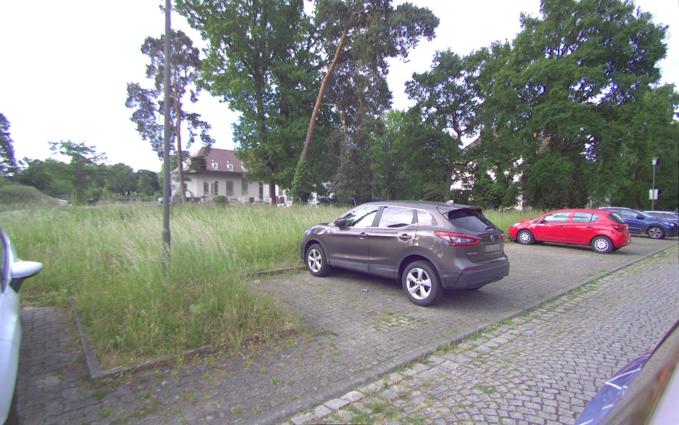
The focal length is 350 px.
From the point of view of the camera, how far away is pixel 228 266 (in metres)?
7.12

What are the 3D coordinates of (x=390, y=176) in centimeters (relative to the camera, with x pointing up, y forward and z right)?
(520, 6052, 951)

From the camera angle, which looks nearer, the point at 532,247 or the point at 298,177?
the point at 532,247

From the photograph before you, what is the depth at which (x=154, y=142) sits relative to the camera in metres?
43.0

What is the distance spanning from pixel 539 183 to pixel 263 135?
103ft

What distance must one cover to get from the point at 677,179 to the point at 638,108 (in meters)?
36.1

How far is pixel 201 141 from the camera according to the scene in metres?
43.9

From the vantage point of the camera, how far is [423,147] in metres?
38.9

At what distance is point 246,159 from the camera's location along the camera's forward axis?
3365cm

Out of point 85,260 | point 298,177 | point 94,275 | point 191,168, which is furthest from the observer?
point 191,168

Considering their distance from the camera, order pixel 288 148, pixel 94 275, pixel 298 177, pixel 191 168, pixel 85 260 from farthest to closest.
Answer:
pixel 191 168 > pixel 288 148 > pixel 298 177 > pixel 85 260 > pixel 94 275

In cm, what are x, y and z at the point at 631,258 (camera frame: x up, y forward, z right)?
(-143, 1057, 892)

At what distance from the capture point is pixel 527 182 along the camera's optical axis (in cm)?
4092

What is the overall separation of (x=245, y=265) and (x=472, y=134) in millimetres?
41175

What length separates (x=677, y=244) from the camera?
15.1 m

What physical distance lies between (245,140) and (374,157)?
33081mm

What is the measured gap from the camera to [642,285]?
6.82 m

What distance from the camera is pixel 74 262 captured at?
5.96 metres

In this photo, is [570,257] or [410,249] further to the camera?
[570,257]

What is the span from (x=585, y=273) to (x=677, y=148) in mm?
71347

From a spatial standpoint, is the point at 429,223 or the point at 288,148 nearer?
the point at 429,223

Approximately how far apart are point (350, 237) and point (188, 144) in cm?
4261

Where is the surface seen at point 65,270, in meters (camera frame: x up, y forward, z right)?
(-0.93, 5.47, -4.19)
